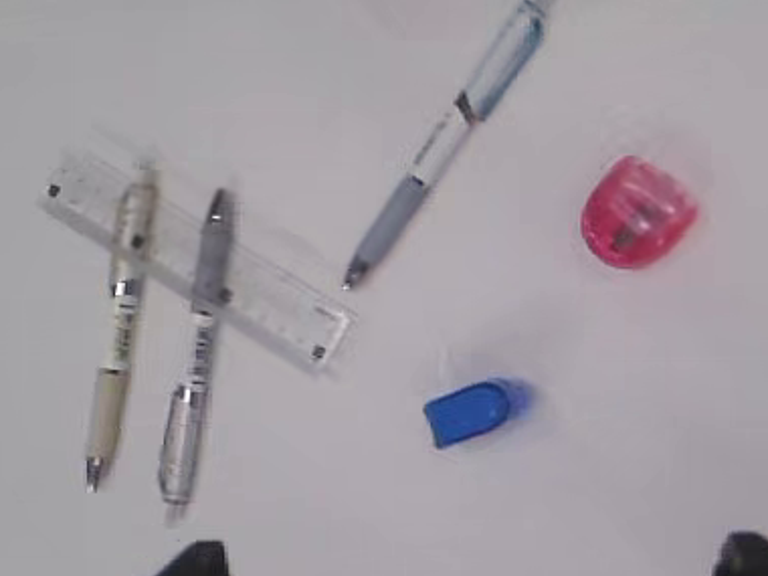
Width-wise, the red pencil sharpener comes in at 37 mm.
